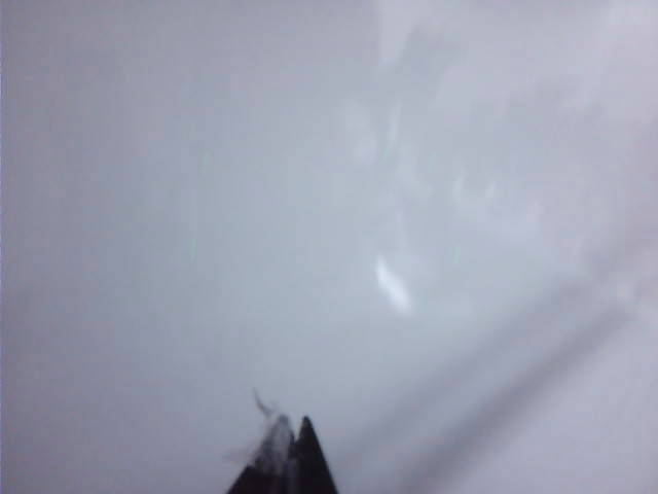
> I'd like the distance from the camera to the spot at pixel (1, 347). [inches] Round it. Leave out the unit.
16
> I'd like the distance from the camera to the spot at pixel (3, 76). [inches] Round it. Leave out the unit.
17
